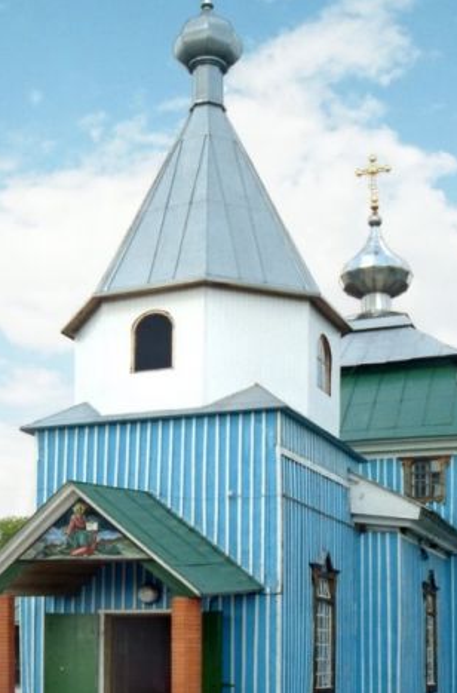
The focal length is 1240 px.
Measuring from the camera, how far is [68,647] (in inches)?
613

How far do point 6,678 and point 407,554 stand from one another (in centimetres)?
644

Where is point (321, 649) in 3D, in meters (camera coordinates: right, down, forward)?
(1.23, 4.00, 16.44)

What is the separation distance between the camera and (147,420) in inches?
635

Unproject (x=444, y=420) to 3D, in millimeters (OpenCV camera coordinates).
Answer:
(3906, 1342, 22441)

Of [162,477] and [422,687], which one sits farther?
[422,687]

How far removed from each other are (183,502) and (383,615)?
3.98 meters

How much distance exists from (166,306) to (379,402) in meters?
8.06

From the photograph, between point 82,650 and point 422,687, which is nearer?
point 82,650

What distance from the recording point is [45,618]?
15791mm

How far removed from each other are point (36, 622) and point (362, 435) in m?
8.59

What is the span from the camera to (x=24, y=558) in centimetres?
1439

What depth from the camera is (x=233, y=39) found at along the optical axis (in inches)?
746

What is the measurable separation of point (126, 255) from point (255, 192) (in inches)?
87.4

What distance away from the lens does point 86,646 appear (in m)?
15.5

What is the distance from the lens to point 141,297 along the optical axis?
1684cm

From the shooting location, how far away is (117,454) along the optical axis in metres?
16.2

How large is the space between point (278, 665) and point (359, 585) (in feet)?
11.5

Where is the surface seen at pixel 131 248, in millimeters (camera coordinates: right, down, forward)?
(-1378, -1389, 17517)

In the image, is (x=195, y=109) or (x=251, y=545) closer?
(x=251, y=545)

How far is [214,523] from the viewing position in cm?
1538
